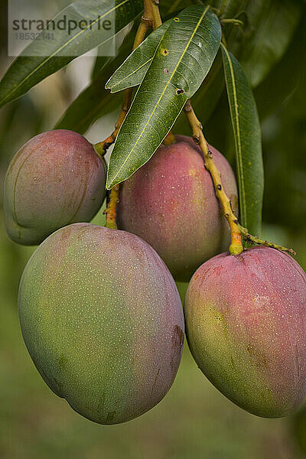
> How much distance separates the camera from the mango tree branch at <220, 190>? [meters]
Close to 0.48 metres.
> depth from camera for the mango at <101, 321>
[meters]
Depth: 0.43 metres.
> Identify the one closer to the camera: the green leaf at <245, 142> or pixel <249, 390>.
Pixel <249, 390> is closer to the camera.
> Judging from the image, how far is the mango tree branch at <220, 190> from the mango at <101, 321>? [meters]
Somewhere around 0.11 metres.
